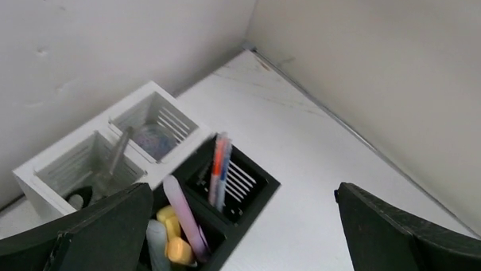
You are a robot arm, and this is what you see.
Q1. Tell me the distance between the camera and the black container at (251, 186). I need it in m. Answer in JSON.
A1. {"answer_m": 0.417}

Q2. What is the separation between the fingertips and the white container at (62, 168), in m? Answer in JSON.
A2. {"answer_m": 0.278}

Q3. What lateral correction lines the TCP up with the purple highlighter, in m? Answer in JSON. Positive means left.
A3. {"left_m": 0.076}

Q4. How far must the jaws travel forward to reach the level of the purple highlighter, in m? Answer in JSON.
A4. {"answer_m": 0.085}

